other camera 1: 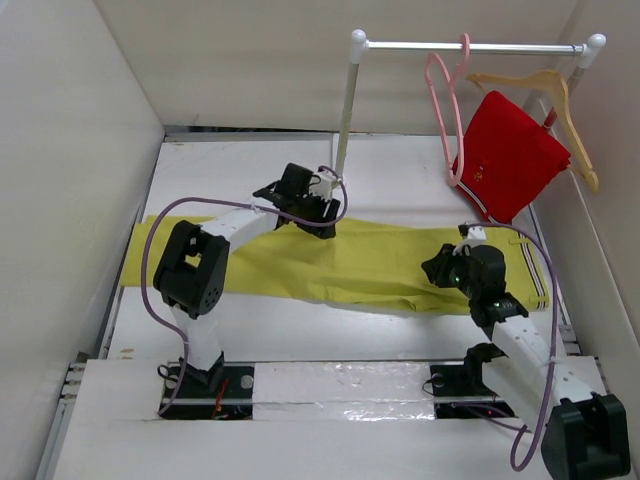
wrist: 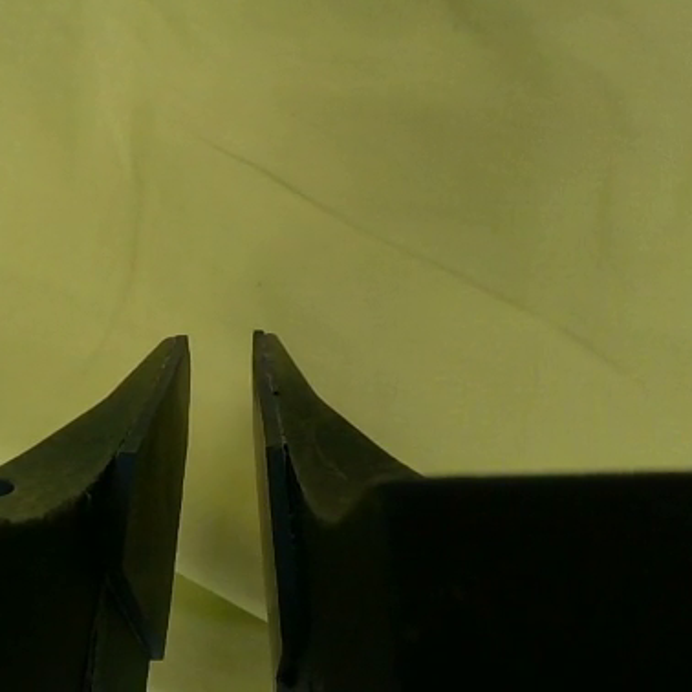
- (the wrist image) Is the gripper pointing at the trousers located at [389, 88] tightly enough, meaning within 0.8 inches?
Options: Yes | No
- No
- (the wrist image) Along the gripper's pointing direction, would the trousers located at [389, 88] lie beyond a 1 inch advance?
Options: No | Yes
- Yes
